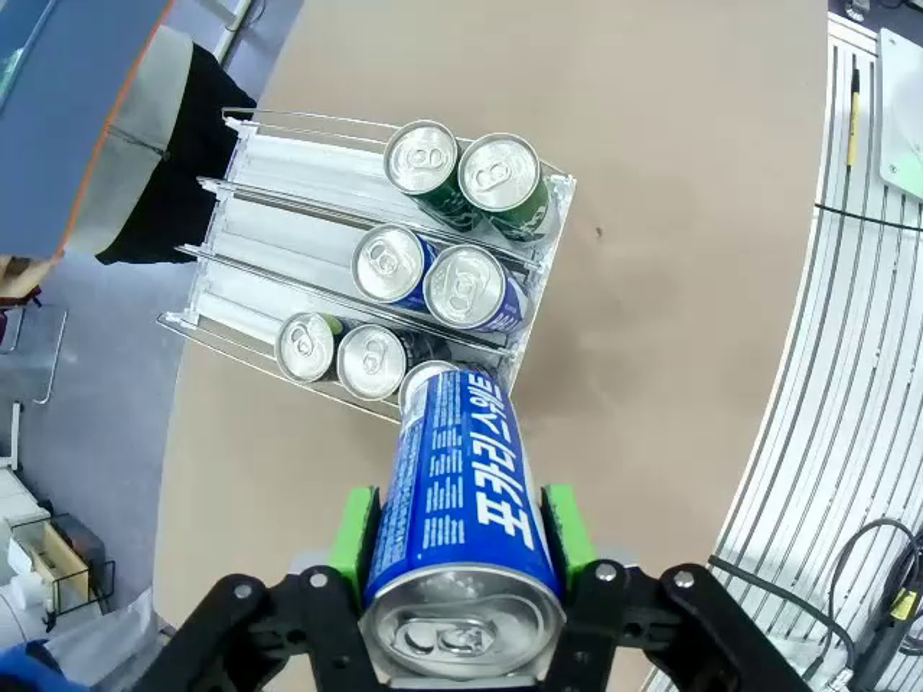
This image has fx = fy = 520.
A gripper starting at the camera moves straight at a fixed speed. Which of the green can at (421, 152) or the blue Pocari can at (463, 590) takes less time to reach?
Answer: the blue Pocari can
Suppose someone stood far beyond both objects, looking straight back toward the camera. Which would be nearer to them, the green can at (421, 152) or the blue Pocari can at (463, 590)?
Answer: the green can
